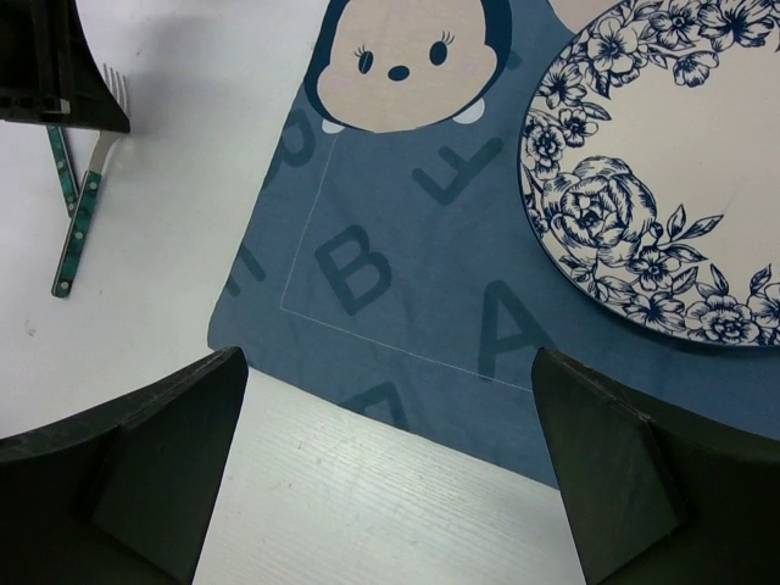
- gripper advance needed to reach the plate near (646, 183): 15 cm.
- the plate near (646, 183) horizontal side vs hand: Right.
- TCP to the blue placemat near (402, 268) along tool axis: 14 cm.
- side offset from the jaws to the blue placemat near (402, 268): Right 1 cm.
